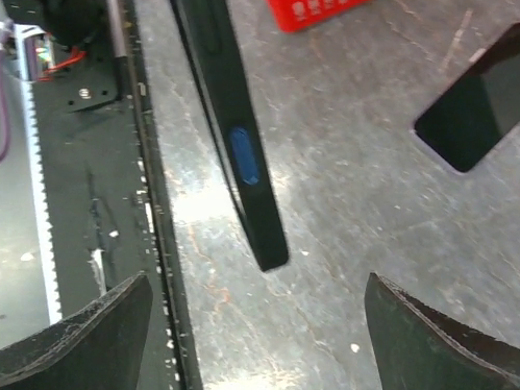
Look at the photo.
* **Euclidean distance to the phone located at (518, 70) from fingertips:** 15 in.
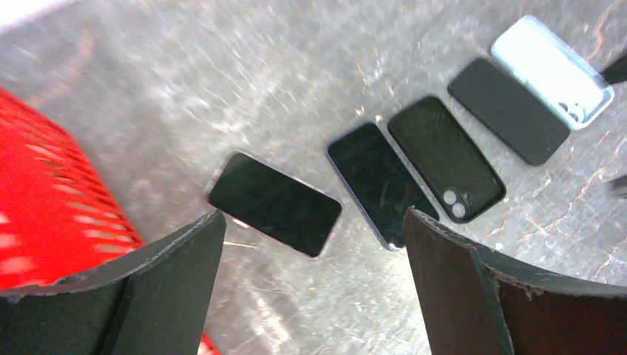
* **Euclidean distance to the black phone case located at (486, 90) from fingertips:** 14 in.
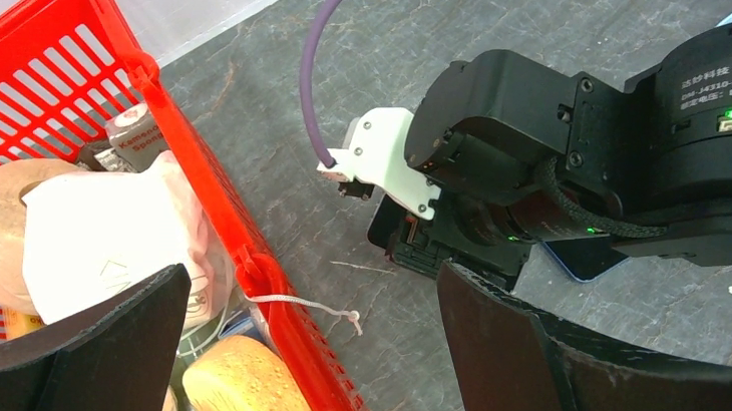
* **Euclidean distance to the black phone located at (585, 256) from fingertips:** 13 in.
